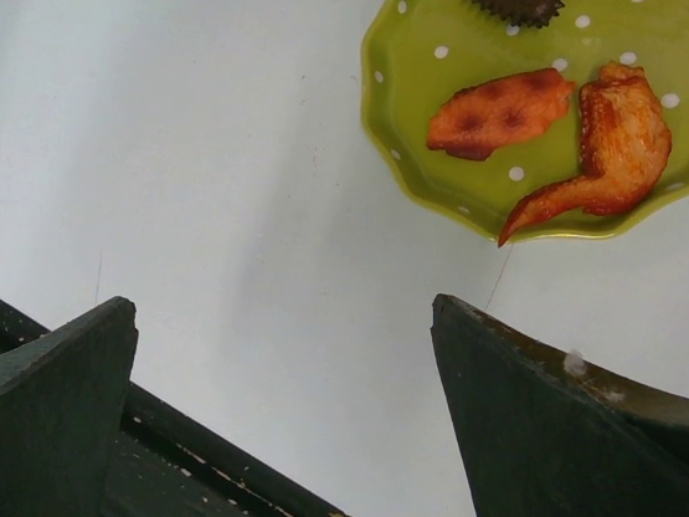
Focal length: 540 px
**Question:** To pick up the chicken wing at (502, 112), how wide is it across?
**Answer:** 0.034 m.

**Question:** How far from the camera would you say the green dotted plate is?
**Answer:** 0.271 m.

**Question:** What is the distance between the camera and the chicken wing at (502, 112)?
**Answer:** 0.275 m.

